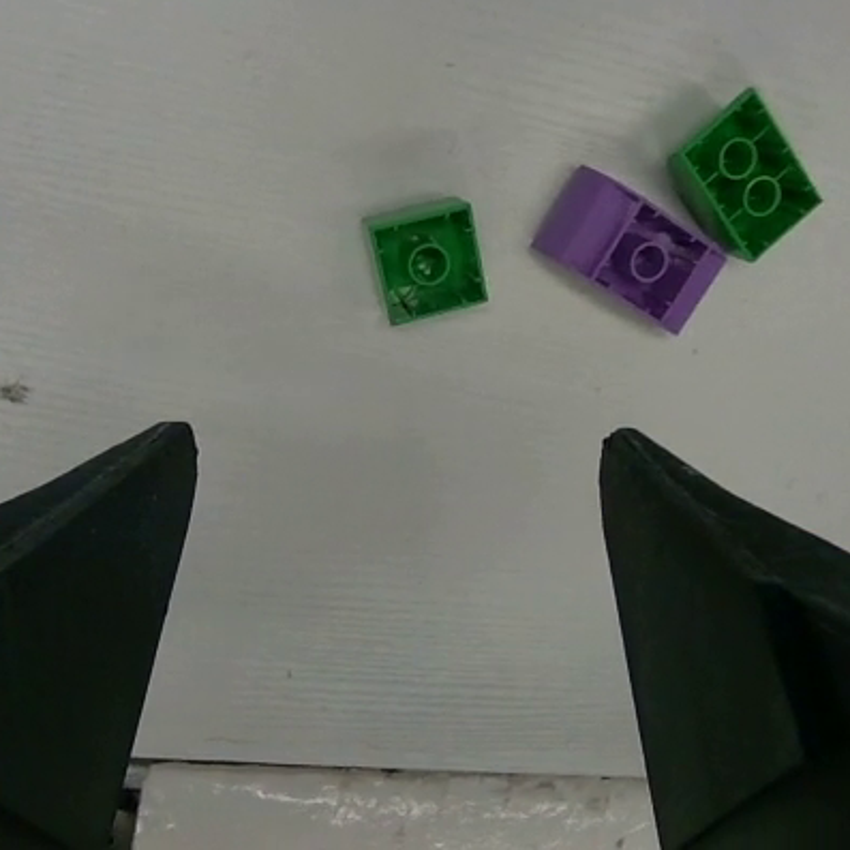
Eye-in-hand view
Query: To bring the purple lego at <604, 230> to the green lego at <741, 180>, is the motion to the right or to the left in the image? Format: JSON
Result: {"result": "right"}
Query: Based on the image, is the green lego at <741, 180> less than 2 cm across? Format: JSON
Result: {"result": false}
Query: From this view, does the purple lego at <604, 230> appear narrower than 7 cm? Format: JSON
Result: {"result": true}
